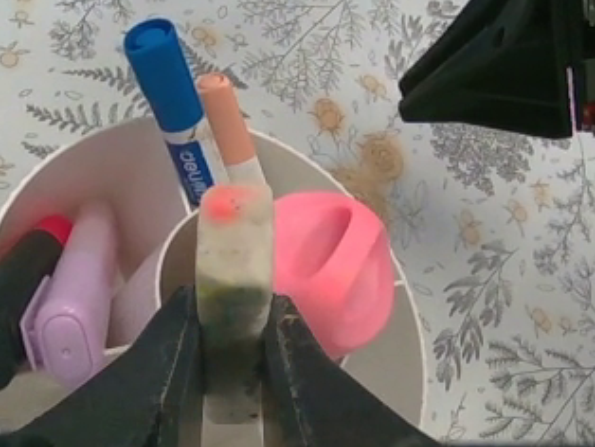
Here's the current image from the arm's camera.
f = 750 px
The distance between the lens and the spot at (6, 237) is 8.3 in.
The distance between the lens and the spot at (340, 203) is 7.3 in.
Taking depth into account, the spot at (156, 116) and the spot at (313, 178) are 2.9 in apart.
